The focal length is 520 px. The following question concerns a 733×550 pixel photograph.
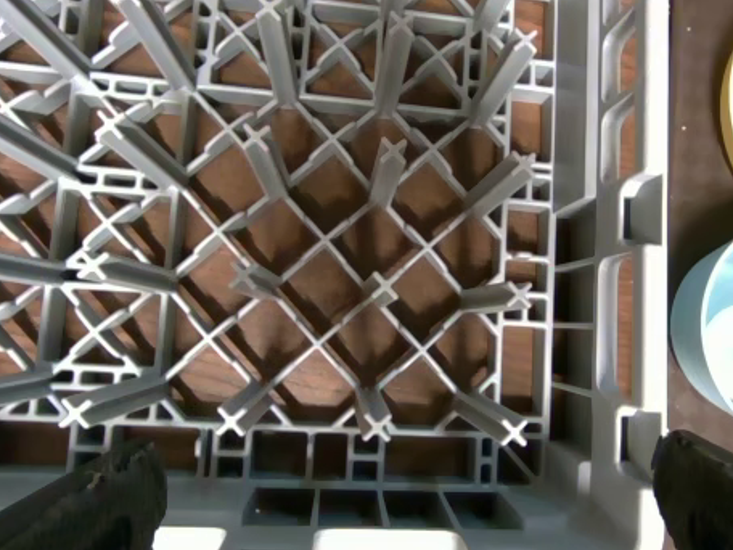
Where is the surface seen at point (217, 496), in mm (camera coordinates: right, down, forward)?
(-70, 104, 251)

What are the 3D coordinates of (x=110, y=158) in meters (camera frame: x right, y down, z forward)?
(-0.134, -0.061, 0.283)

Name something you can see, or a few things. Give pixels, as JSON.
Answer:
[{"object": "rack", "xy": [367, 277]}]

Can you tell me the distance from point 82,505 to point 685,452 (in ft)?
0.304

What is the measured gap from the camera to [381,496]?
0.259 m

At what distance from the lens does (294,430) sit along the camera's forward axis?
0.880ft

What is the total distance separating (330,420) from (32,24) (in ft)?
0.743

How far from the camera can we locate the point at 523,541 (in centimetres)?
21.3

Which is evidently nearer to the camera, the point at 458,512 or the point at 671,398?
the point at 458,512

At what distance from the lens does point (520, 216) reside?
29.4cm

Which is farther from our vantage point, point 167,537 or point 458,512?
point 458,512

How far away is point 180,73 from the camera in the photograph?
262mm

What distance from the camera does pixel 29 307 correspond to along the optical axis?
279mm

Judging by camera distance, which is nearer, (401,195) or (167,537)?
(167,537)

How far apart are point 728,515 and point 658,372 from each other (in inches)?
5.64

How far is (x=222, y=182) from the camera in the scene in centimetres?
29.0

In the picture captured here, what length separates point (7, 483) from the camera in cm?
25.2

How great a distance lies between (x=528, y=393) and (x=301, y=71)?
21.7cm
